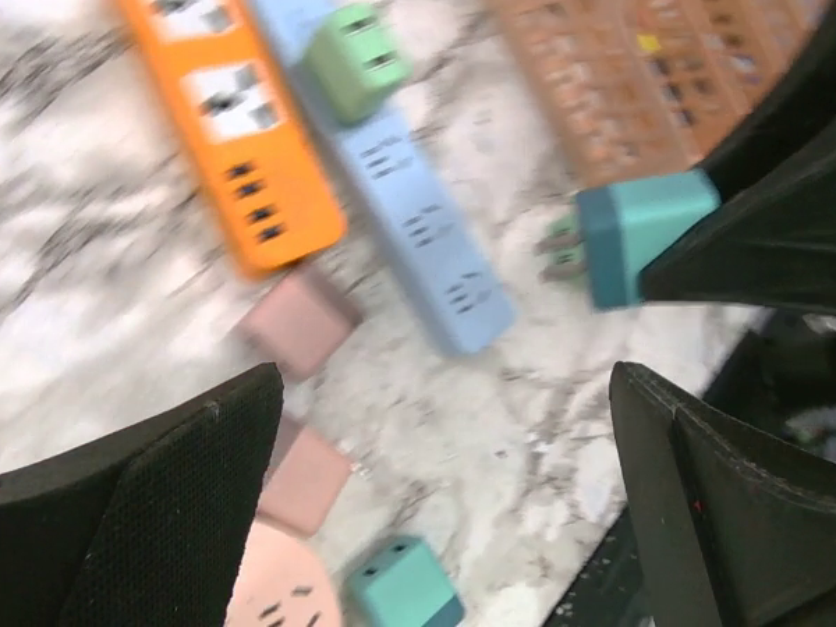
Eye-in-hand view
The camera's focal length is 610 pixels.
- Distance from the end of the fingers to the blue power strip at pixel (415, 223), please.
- I estimate 18.4 centimetres.
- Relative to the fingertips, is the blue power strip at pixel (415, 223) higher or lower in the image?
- The blue power strip at pixel (415, 223) is higher in the image.
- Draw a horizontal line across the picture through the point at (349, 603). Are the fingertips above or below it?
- The fingertips appear above the point at (349, 603) in the picture.
